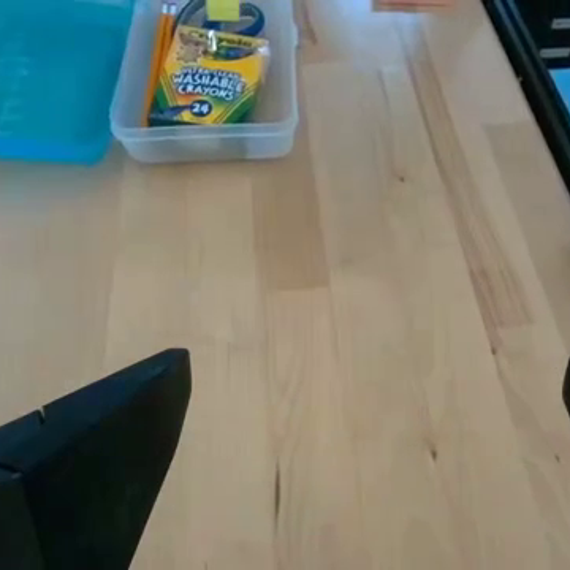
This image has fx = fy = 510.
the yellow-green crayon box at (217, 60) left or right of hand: left
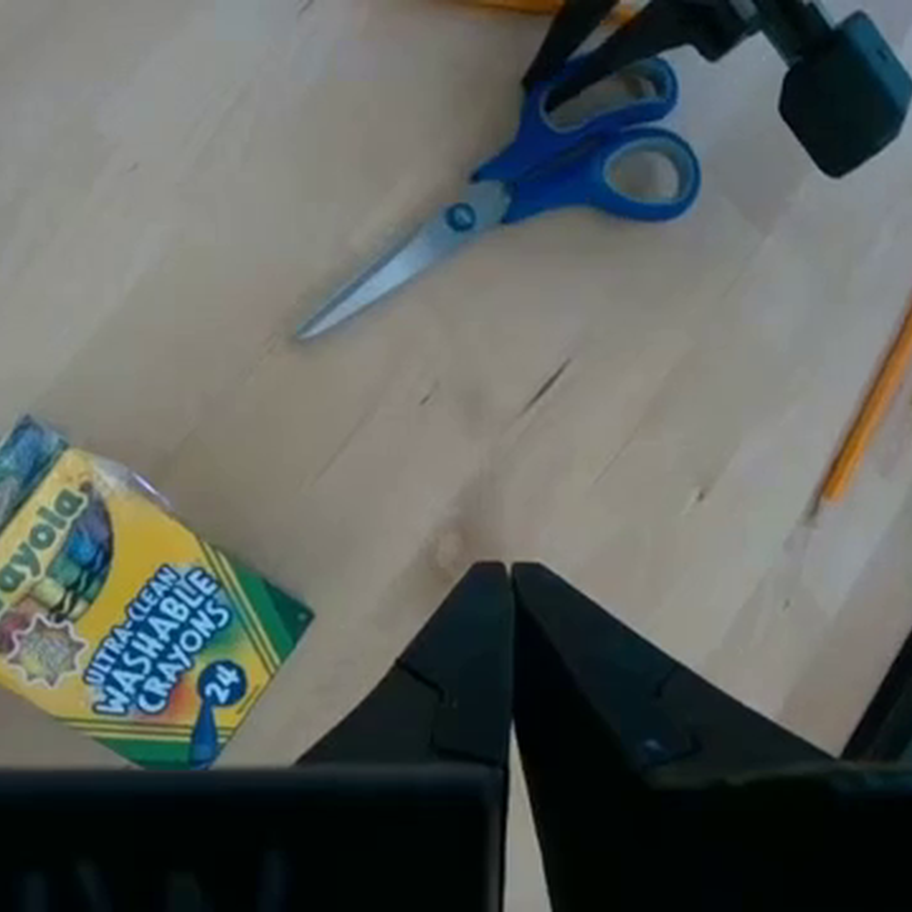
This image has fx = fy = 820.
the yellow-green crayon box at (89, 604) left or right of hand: left
